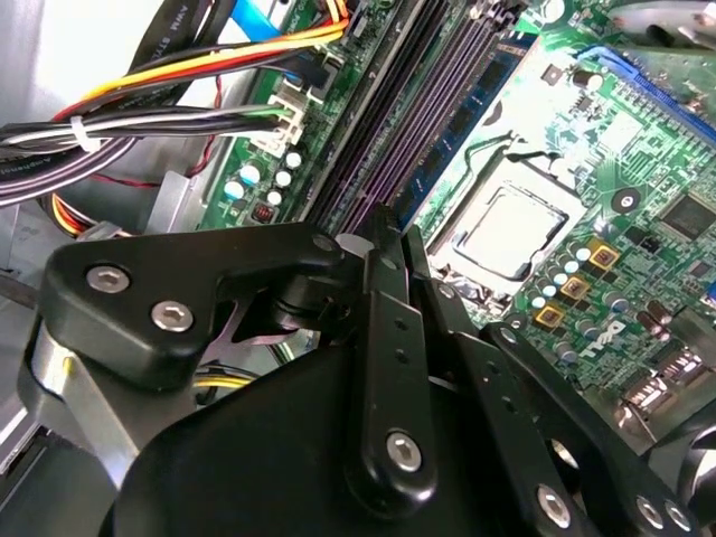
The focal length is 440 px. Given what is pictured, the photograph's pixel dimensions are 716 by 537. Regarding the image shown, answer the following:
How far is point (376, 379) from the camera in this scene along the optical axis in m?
0.074

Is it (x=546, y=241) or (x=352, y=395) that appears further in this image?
(x=546, y=241)

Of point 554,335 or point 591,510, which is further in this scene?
point 554,335

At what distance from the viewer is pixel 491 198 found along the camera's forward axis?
0.183m

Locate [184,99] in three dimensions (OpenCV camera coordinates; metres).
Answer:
(-0.071, -0.069, 0.182)

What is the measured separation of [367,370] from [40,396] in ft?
0.191

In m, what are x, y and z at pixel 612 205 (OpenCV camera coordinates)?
(0.110, -0.026, 0.189)

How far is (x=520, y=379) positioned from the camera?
10.7 cm

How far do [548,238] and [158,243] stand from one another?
162 mm

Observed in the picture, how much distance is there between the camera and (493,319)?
0.217 m

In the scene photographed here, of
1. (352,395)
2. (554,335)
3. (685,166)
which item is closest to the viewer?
(352,395)

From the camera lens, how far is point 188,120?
0.125m

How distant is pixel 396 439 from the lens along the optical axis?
0.212ft

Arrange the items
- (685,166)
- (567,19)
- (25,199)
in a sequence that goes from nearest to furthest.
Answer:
(25,199) < (567,19) < (685,166)

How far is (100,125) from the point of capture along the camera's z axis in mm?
118

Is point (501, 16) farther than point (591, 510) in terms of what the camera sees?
Yes

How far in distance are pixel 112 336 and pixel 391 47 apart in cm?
12.4

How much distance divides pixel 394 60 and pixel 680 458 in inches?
7.75

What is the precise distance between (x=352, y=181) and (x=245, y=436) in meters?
0.130

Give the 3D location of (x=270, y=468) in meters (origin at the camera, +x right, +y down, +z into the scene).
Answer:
(-0.012, 0.028, 0.060)

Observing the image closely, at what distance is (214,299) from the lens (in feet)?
0.264

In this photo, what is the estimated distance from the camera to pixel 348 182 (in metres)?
0.178

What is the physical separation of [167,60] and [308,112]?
6.3 centimetres
